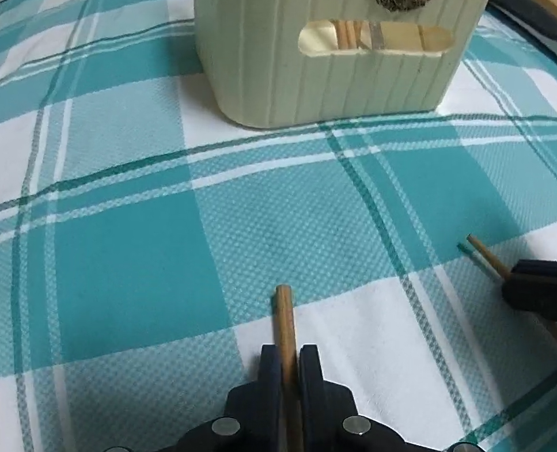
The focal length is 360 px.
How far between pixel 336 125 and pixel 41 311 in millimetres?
182

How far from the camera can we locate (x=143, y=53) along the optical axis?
0.780 feet

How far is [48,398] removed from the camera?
0.11 m

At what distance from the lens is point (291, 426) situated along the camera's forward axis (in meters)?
0.11

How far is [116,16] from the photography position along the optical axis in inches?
11.17

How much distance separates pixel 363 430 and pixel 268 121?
0.518 ft

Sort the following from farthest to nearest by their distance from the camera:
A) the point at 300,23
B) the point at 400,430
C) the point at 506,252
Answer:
the point at 506,252, the point at 300,23, the point at 400,430

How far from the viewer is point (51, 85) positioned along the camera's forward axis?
216mm

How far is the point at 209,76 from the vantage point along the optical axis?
0.20 meters

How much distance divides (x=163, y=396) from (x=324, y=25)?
17.0 centimetres

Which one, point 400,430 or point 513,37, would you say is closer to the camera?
point 400,430

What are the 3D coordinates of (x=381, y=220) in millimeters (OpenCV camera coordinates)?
(49, -3, 164)

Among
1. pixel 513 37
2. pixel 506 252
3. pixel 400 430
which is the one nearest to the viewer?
pixel 400 430

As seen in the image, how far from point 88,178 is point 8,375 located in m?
0.11

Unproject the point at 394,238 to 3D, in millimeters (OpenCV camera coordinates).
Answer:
(54, 5, 160)

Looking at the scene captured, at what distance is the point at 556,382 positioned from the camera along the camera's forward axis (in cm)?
12.3

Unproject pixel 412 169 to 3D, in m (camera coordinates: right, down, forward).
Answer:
(0.074, -0.033, 0.187)

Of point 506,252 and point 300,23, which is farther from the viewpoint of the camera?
point 506,252

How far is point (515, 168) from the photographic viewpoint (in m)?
0.20

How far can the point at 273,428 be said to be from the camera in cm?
7.7

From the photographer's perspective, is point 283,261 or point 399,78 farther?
point 399,78

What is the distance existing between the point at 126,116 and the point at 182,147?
0.05 metres

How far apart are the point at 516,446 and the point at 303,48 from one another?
20.6cm
